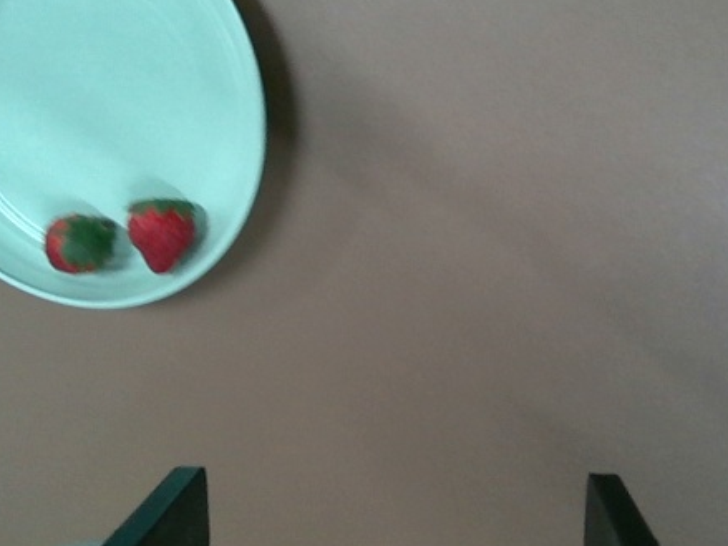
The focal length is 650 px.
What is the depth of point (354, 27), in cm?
29.1
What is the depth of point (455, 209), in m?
0.309
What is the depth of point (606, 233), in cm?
30.2
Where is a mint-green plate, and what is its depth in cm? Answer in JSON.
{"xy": [80, 75], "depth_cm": 31.2}
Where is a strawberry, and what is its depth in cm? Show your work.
Position in the image: (161, 224)
Opposite edges: (161, 199), (161, 273)
Size in the image = 273 − 199 = 74 px
Real size ≈ 3.5 cm
Distance from the camera = focal length × real size ÷ size in the image = 650 × 3.5 ÷ 74 = 30.7 cm
